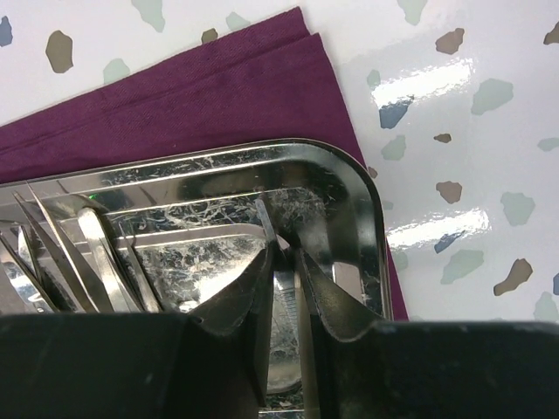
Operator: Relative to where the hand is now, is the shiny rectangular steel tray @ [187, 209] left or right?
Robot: left
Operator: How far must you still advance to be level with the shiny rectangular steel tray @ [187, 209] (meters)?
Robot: 0.018m
